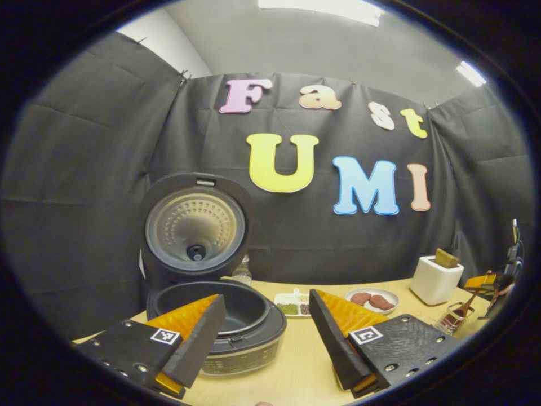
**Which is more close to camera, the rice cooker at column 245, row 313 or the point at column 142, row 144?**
the rice cooker at column 245, row 313

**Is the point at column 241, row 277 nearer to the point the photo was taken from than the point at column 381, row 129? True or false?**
true

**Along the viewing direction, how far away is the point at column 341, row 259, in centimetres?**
roughly 79.0 centimetres

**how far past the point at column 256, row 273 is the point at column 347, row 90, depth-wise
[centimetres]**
roughly 12.9 centimetres

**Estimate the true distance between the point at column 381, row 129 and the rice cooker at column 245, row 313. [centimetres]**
roughly 120.2 centimetres

